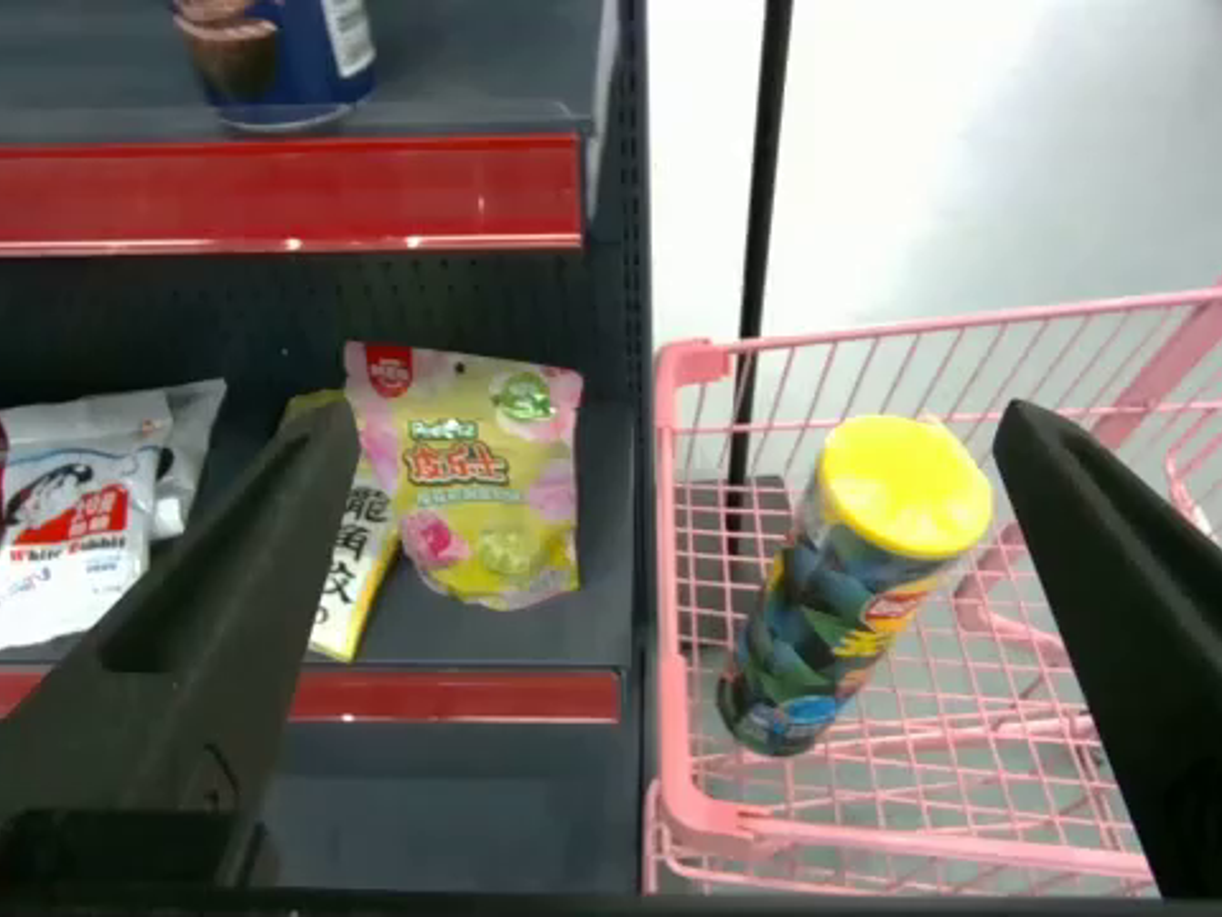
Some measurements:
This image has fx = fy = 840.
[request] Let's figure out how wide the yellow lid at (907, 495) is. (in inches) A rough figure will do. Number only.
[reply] 3
